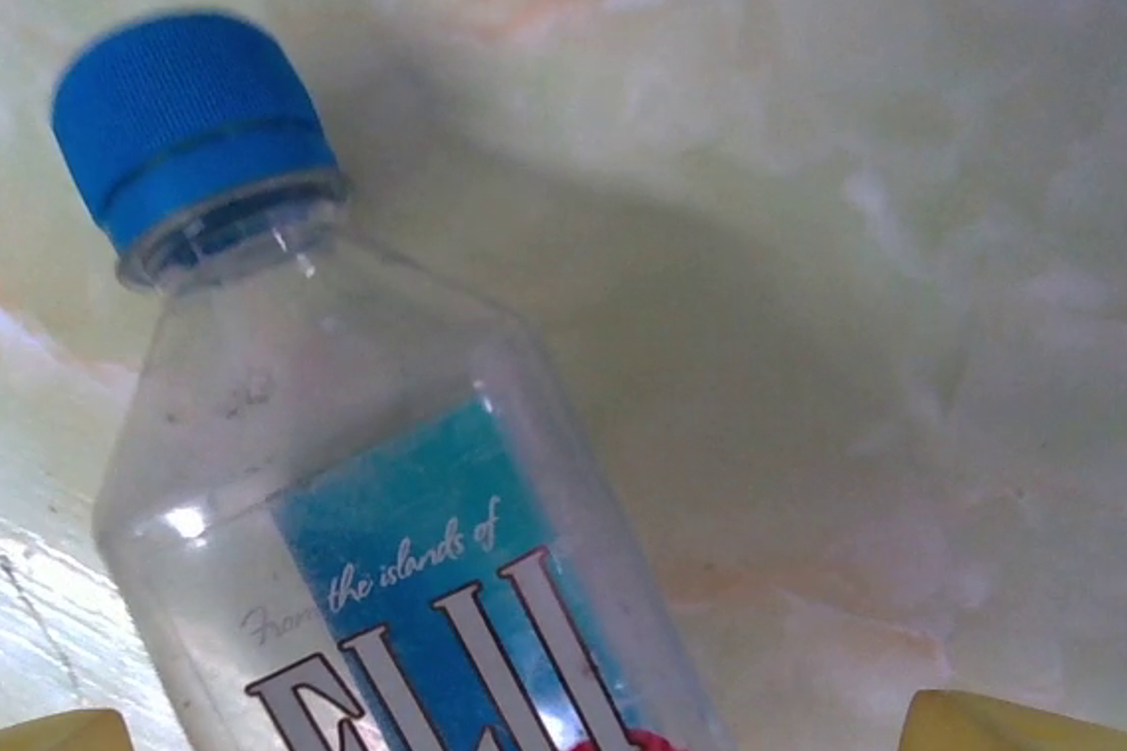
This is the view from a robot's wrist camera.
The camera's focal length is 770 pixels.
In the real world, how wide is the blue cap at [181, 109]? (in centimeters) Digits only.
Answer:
2.8
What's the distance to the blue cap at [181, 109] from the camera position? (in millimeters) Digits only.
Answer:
83
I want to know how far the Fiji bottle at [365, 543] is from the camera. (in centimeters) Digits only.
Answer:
7.4
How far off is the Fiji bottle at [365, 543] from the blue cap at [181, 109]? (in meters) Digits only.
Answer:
0.051
